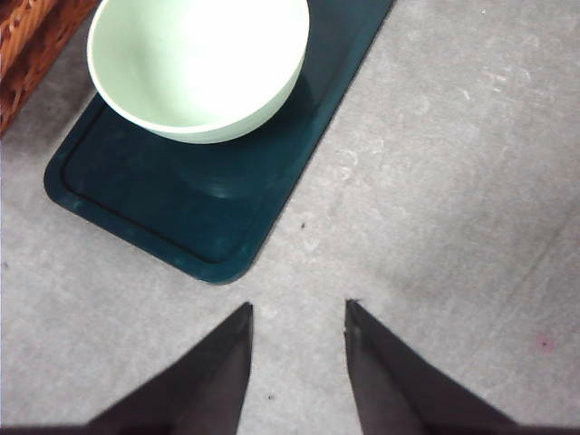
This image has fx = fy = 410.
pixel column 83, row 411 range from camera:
24.9 cm
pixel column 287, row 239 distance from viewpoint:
26.8 cm
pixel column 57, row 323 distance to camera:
26.5 cm
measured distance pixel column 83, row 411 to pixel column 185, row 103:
20.8 cm
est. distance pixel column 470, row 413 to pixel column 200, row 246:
21.8 cm
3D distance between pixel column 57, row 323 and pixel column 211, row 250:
10.9 cm
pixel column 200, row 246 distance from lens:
26.7 cm
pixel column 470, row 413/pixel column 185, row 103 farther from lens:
pixel column 185, row 103
